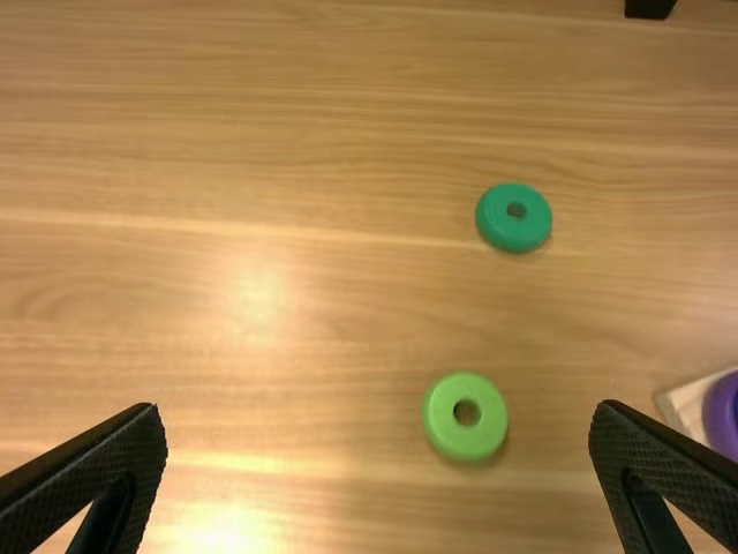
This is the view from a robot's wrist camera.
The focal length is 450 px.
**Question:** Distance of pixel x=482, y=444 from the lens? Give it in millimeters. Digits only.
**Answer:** 263

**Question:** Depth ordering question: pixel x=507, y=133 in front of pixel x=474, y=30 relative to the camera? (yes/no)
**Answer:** Yes

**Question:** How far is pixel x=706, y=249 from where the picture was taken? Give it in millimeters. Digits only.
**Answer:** 354

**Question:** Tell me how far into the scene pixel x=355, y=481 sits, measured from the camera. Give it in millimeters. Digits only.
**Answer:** 269

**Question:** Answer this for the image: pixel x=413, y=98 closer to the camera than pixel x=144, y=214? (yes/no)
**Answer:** No

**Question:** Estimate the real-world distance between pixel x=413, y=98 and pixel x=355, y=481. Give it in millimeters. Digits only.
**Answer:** 323

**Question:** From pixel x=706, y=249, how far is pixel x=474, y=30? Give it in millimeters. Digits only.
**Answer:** 301

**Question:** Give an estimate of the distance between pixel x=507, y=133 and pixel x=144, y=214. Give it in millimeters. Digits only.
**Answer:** 310

